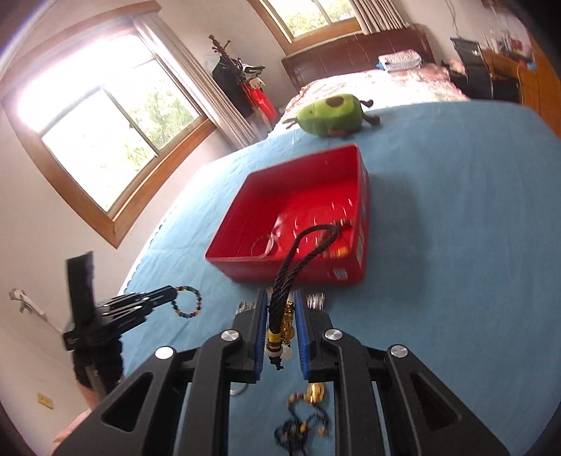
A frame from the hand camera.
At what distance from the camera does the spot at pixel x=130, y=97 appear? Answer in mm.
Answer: Roughly 1207 mm
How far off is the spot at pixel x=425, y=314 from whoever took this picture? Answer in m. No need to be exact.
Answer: Roughly 0.19 m
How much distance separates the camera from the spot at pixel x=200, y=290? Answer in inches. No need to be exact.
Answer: Roughly 16 in
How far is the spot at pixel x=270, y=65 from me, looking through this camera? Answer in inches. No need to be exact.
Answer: Roughly 83 in
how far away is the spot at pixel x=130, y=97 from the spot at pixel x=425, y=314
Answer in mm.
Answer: Roughly 2203 mm
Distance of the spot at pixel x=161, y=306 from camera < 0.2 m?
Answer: Nope
